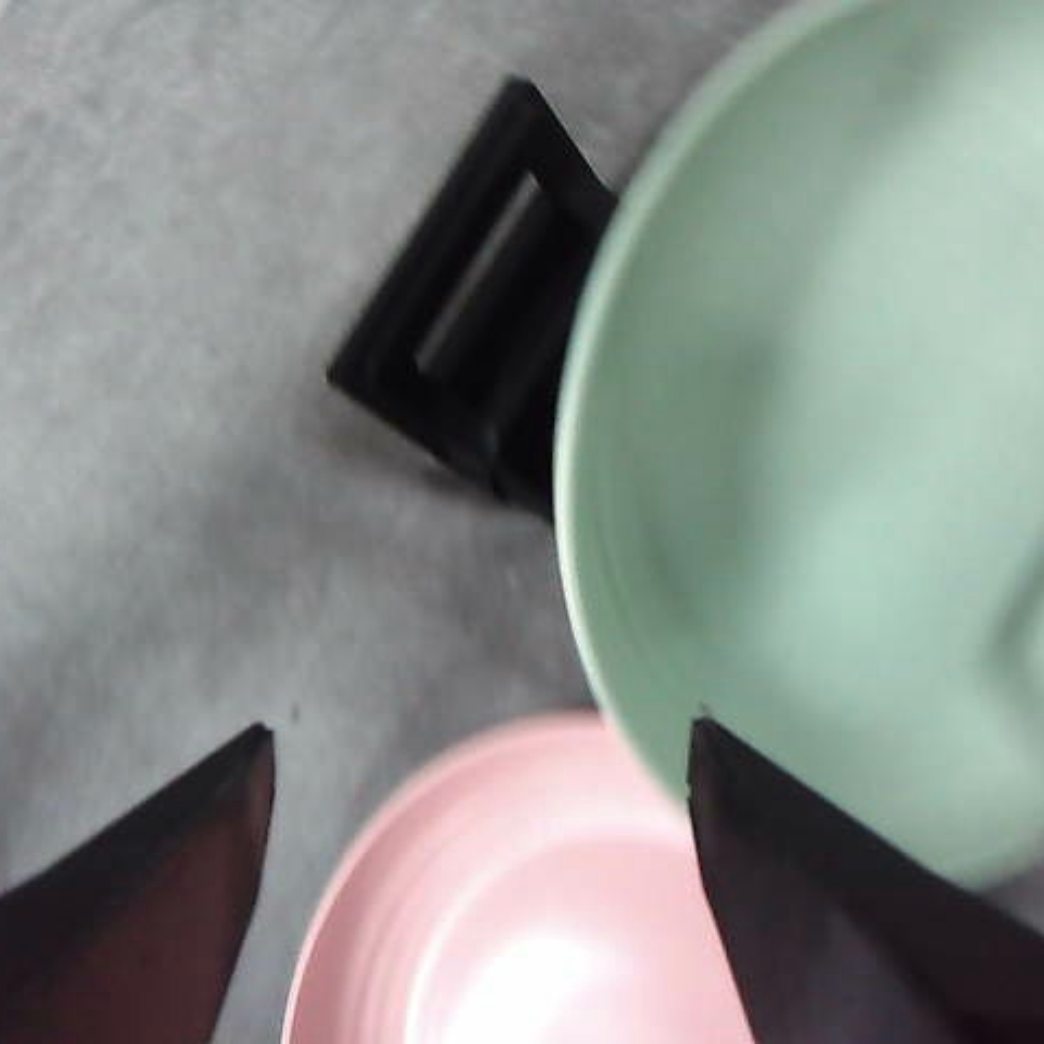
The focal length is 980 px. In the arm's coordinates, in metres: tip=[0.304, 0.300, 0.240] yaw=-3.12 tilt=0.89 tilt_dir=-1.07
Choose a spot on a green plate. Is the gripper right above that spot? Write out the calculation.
Green plate: at (858, 425)
Spot straight below the gripper: (816, 858)
Gap right in the image: about 0.039 m
Gap up in the image: about 0.092 m
Image right, in the arm's axes = (cos(yaw), sin(yaw)) = (cos(-3.12), sin(-3.12)) = (-1.000, -0.022)
Image up, in the arm's axes = (-sin(yaw), cos(yaw)) = (0.022, -1.000)
Move = gap right * image right + gap up * image up = 0.039 * (-1.000, -0.022) + 0.092 * (0.022, -1.000) = (-0.037, -0.093) m
Goal = tip + move = (0.304, 0.300) + (-0.037, -0.093) = (0.267, 0.207) m
Length of the move = sqrt((-0.037)^2 + (-0.093)^2) = 0.100 m
Lined up (within 0.02 m)? 0.100 >= 0.02, so no
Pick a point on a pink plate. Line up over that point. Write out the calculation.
Pink plate: at (514, 903)
Spot straight below the gripper: (816, 858)
Gap right in the image: about -0.096 m
Gap up in the image: about -0.013 m
Image right, in the arm's axes = (cos(yaw), sin(yaw)) = (cos(-3.12), sin(-3.12)) = (-1.000, -0.022)
Image up, in the arm's axes = (-sin(yaw), cos(yaw)) = (0.022, -1.000)
Move = gap right * image right + gap up * image up = -0.096 * (-1.000, -0.022) + (-0.013) * (0.022, -1.000) = (0.096, 0.015) m
Goal = tip + move = (0.304, 0.300) + (0.096, 0.015) = (0.400, 0.315) m
Length of the move = sqrt(0.096^2 + 0.015^2) = 0.097 m
Lined up to begin with (within 0.02 m)? 0.097 >= 0.02, so no
